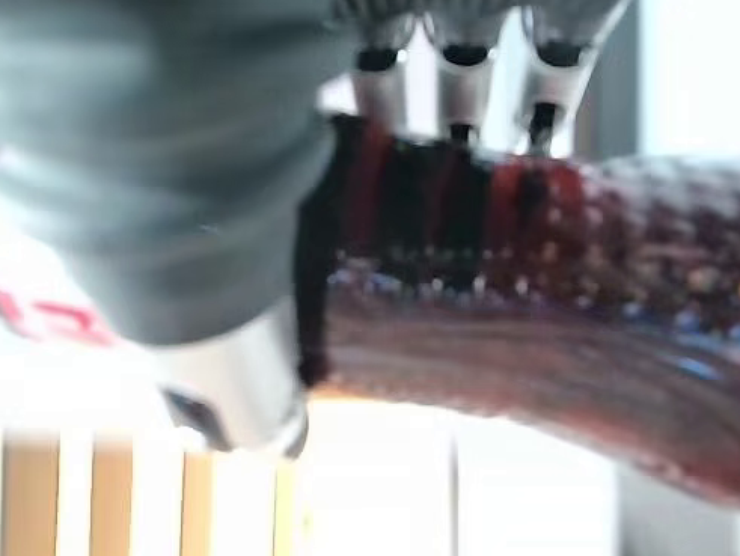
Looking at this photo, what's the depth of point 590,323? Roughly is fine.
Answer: Maybe 8cm.
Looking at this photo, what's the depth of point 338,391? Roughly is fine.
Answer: Maybe 10cm.
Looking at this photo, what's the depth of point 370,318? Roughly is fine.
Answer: Maybe 9cm.
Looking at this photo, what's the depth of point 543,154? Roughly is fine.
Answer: Maybe 12cm.
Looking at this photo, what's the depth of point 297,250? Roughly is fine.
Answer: Maybe 8cm.
